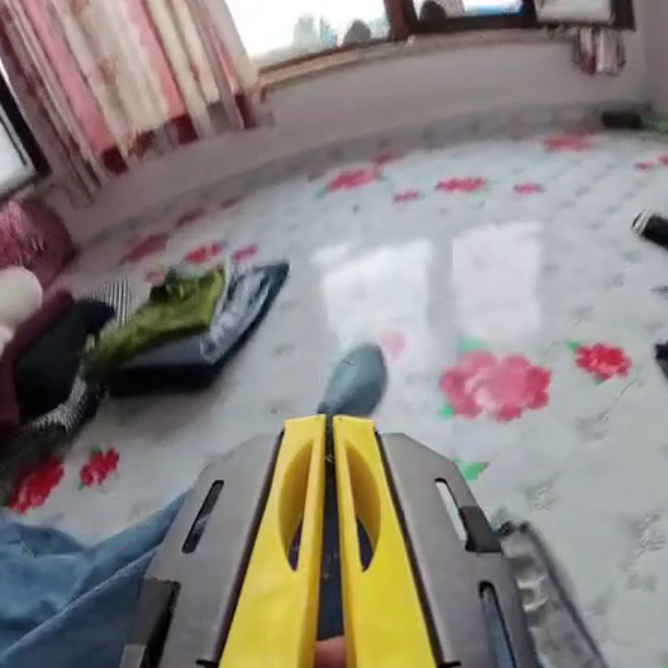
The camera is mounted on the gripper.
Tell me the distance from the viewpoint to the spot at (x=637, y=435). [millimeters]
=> 402 millimeters
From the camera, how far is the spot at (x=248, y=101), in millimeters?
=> 1440 millimeters
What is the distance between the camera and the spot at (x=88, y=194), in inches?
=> 62.0 inches
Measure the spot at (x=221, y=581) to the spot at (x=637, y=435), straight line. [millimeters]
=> 502 millimeters
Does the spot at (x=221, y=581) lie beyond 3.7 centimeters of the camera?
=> Yes
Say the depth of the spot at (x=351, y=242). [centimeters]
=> 95.4 centimeters
